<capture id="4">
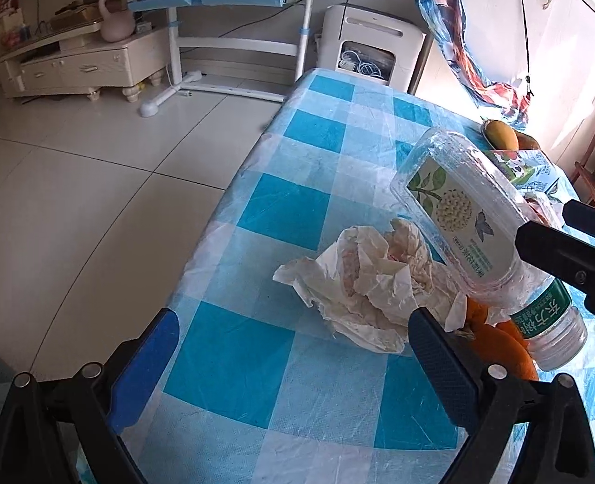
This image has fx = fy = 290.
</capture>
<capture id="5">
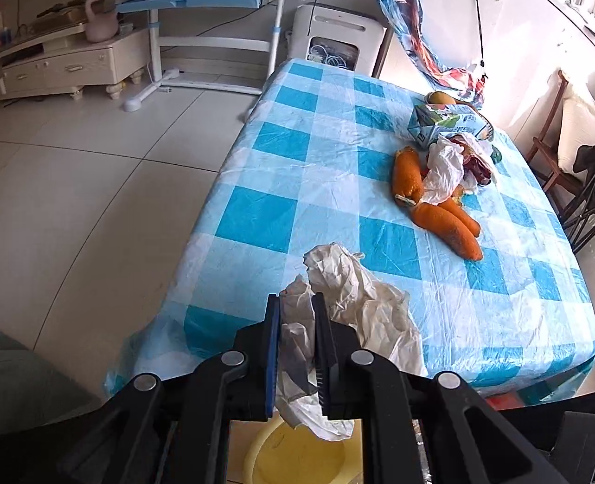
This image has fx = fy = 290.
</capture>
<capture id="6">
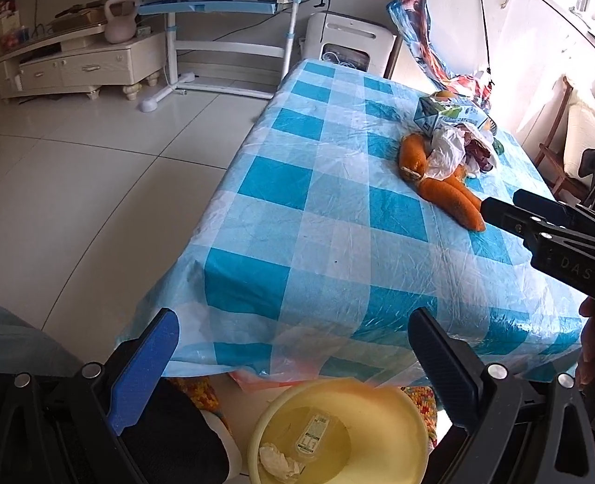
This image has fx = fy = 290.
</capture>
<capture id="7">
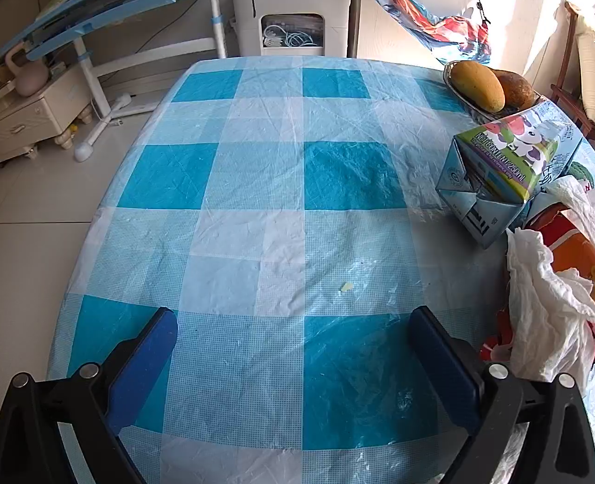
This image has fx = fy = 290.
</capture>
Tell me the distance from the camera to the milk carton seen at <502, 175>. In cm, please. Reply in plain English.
About 9.4 cm from the camera.
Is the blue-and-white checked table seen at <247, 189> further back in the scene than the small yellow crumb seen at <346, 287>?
yes
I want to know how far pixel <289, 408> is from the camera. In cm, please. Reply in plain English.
I'd estimate 9.6 cm.
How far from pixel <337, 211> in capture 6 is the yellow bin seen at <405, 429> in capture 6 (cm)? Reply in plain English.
approx 32.2 cm
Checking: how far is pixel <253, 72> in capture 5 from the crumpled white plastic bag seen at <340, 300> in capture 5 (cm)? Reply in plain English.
Roughly 146.9 cm in a straight line.
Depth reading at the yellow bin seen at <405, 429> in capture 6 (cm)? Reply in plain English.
I'd say 31.6 cm.
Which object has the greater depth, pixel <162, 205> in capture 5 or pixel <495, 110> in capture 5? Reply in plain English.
Looks like pixel <495, 110> in capture 5.
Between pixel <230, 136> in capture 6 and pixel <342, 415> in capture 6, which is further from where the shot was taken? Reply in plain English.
Pixel <230, 136> in capture 6 lies farther out.
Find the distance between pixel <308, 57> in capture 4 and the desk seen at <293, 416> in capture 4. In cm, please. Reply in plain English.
Close to 119.0 cm.
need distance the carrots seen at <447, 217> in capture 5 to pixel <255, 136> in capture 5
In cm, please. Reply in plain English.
Estimated: 21.2 cm.
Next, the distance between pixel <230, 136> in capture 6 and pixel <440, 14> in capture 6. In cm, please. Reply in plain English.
It comes to 100.4 cm.
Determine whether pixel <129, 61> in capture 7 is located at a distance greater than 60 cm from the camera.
yes
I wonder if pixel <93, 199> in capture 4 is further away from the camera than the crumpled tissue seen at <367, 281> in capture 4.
yes
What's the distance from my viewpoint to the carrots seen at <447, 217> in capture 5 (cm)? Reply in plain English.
24.3 cm or so.
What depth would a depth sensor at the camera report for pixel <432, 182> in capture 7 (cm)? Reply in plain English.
The camera is 15.8 cm from pixel <432, 182> in capture 7.
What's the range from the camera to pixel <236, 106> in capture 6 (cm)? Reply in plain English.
It's about 119.9 cm away.
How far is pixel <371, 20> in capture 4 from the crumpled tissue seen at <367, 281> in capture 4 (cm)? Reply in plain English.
Approximately 100.7 cm.
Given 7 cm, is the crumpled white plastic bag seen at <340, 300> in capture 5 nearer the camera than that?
no
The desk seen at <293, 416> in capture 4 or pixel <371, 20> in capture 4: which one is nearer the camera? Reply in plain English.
The desk seen at <293, 416> in capture 4 is closer.
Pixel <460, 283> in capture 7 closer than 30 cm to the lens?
yes
